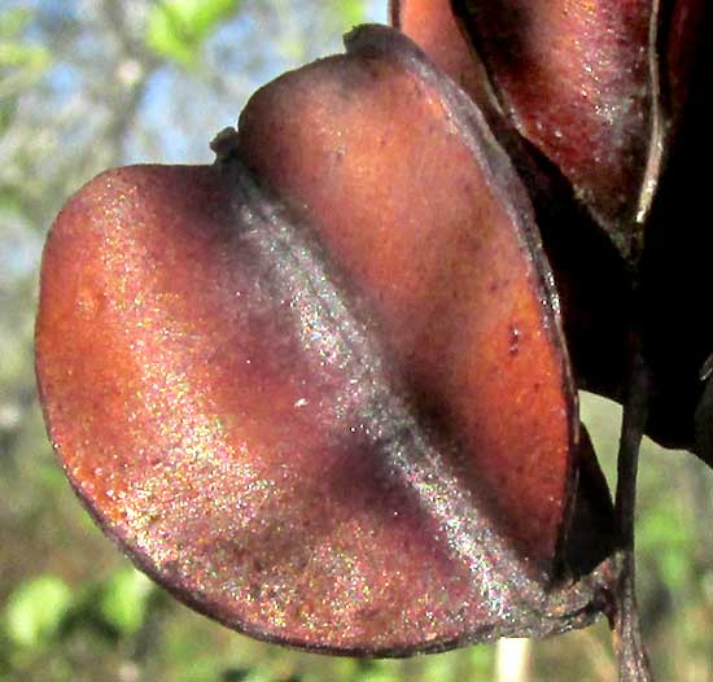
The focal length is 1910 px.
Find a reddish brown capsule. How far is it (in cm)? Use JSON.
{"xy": [328, 370], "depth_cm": 7.3}
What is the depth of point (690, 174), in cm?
6.9
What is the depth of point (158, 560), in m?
0.07
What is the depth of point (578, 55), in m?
0.07
